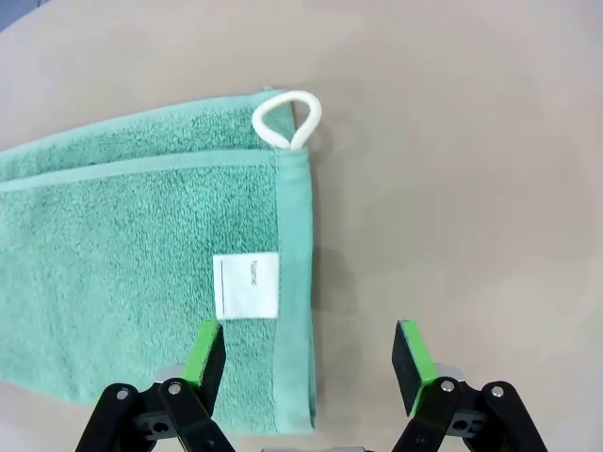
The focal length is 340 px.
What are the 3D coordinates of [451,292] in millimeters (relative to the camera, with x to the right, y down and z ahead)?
(80, 31, 169)

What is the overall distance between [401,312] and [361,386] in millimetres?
52

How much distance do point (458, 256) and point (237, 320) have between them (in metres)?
0.120

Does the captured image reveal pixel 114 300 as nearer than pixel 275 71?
No

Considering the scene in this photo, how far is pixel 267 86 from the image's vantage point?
0.157 metres

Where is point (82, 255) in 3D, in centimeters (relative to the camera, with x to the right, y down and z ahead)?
(-13.3, 1.3, 17.6)

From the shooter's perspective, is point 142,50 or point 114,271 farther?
point 114,271

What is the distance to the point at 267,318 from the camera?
6.72 inches

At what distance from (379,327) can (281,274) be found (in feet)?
0.196

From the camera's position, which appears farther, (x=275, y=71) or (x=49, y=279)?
(x=49, y=279)

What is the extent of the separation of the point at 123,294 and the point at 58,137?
106mm

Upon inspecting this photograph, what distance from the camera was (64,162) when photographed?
16.9 centimetres

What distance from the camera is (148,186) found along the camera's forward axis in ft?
0.544

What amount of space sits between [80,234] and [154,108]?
0.283 ft

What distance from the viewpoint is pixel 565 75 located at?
0.142 metres

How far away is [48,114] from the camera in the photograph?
0.164 metres

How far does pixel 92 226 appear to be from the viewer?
0.172m

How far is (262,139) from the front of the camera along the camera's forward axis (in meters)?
0.160

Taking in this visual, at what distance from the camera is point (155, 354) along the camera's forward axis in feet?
0.608

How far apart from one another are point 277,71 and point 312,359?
0.479 ft

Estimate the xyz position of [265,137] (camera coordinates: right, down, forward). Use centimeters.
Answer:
(-1.7, -4.5, 15.3)
